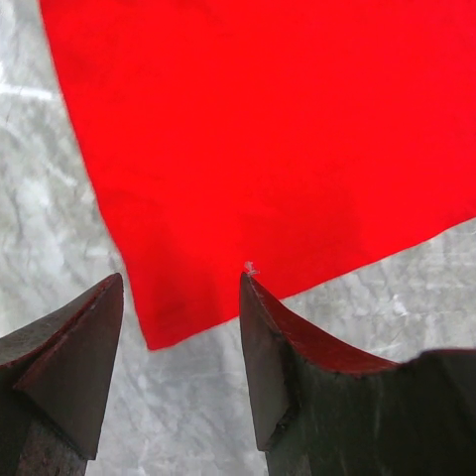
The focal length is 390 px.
Does the end effector need a leftward or rightward shift to align with the red cloth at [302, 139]? right
Along the approach axis, how far is the red cloth ahead of the jaws? Report lengths in centimetres. Number only. 8.3
